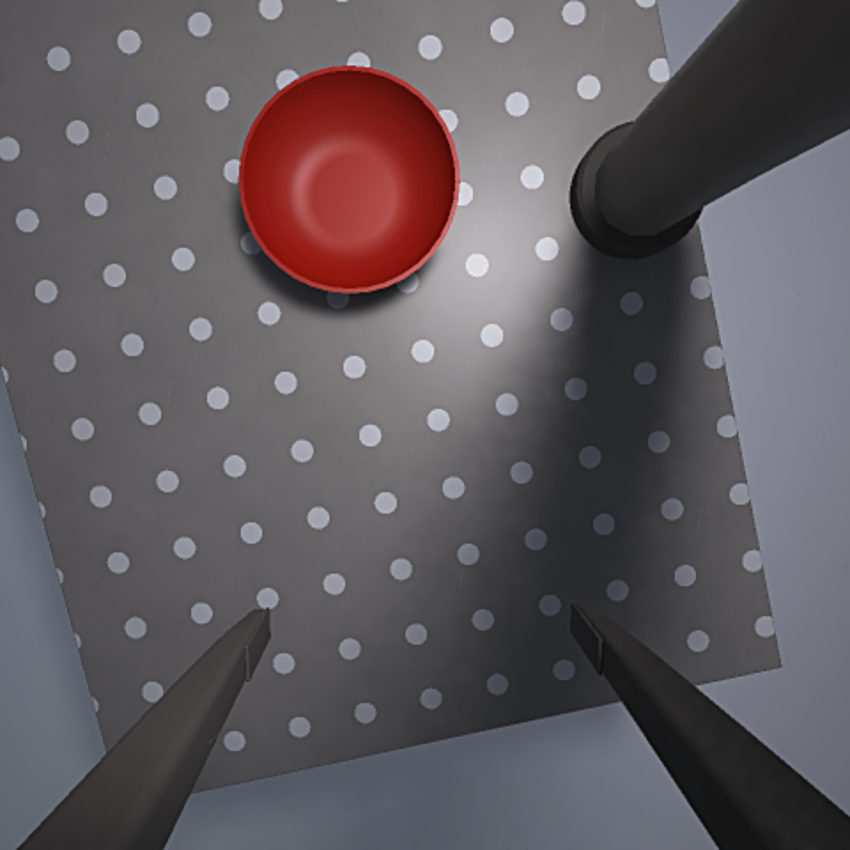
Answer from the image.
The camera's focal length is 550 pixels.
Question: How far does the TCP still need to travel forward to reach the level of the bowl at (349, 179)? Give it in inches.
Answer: 10.2 in

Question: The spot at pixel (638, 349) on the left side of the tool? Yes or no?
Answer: no

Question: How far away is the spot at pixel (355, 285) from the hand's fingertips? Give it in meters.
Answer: 0.266 m

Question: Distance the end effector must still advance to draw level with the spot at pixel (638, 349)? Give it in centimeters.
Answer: 25.6 cm

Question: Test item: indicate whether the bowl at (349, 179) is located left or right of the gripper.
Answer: left

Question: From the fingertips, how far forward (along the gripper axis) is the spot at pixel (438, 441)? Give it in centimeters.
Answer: 25.6 cm

